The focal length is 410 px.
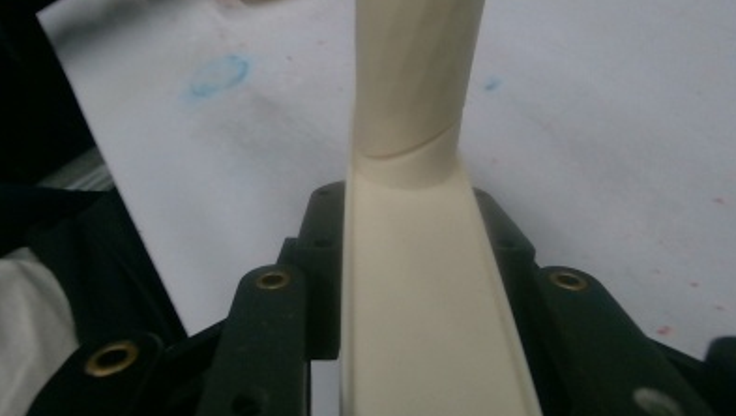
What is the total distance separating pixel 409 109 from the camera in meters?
0.084

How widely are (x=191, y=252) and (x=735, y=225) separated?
27.3 cm

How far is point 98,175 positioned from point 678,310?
1.501 m

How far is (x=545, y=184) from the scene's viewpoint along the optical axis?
212 mm

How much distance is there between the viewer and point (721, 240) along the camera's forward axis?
18.0 centimetres

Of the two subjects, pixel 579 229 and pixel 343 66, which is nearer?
pixel 579 229

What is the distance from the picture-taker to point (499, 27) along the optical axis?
0.923 feet

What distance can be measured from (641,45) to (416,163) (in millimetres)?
237

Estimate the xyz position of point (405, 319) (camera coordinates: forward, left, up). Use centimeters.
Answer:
(6.9, -0.6, -1.9)

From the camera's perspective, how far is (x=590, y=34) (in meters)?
0.260

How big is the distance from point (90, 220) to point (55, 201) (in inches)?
2.32

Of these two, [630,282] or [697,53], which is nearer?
[630,282]

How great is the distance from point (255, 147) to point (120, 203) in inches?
7.32

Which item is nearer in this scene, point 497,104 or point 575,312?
point 575,312

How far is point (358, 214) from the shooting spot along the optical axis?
0.088 meters

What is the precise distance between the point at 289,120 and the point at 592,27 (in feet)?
0.685

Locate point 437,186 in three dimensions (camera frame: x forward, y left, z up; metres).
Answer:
(0.094, -0.016, 0.005)

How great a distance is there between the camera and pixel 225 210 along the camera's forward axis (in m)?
0.247

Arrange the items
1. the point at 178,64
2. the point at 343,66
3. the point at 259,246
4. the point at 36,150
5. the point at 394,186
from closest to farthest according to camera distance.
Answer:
the point at 394,186
the point at 259,246
the point at 343,66
the point at 178,64
the point at 36,150

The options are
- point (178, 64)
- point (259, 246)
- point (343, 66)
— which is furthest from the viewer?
point (178, 64)

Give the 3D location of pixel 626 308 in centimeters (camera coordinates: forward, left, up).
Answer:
(17.4, -11.0, -4.3)

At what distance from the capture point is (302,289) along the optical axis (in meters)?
0.069

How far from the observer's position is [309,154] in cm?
25.6
